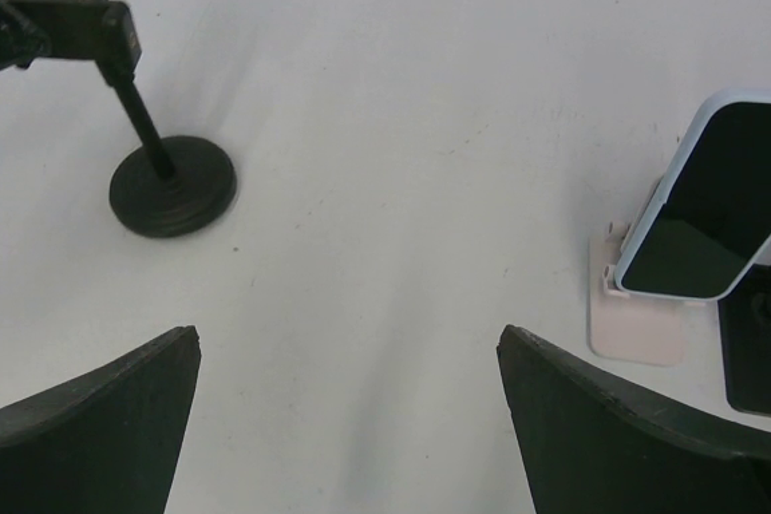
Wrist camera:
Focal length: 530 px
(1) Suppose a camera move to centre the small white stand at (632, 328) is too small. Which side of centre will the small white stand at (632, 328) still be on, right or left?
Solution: right
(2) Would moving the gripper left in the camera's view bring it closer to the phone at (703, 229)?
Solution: no
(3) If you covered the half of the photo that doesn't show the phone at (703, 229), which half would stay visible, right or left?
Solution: right
